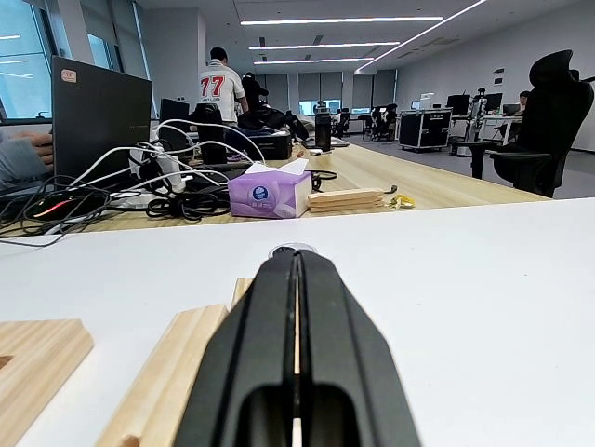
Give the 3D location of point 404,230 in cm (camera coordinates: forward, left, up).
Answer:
(37.8, -14.4, 1.2)

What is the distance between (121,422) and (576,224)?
1.717 feet

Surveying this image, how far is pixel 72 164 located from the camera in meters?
0.539

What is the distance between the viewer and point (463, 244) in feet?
1.089

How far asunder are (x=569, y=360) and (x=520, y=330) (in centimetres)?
3.2

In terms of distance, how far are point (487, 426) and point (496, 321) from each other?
94 millimetres

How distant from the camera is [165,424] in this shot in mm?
126

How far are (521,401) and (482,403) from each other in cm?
2.2

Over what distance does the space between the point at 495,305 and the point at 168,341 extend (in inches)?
9.63

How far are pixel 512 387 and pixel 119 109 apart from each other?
0.800 meters

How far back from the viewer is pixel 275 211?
1.491 ft

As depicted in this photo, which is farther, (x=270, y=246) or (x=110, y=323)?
(x=270, y=246)

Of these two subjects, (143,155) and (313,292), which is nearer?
(313,292)

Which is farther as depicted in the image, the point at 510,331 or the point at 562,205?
the point at 562,205

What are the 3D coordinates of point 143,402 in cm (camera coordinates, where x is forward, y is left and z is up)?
(13.7, 7.5, -7.9)

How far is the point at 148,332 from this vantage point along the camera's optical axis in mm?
211

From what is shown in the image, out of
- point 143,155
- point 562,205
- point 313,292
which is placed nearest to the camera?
point 313,292

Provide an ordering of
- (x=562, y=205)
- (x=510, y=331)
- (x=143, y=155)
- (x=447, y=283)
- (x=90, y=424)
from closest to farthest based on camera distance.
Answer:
(x=90, y=424) < (x=510, y=331) < (x=447, y=283) < (x=562, y=205) < (x=143, y=155)

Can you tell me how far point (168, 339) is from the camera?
17.5 centimetres

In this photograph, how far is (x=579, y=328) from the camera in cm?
19.9

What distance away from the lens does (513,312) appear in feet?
0.717

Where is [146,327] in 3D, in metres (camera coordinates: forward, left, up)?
(0.217, 0.116, -0.067)

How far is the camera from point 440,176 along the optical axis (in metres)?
0.718
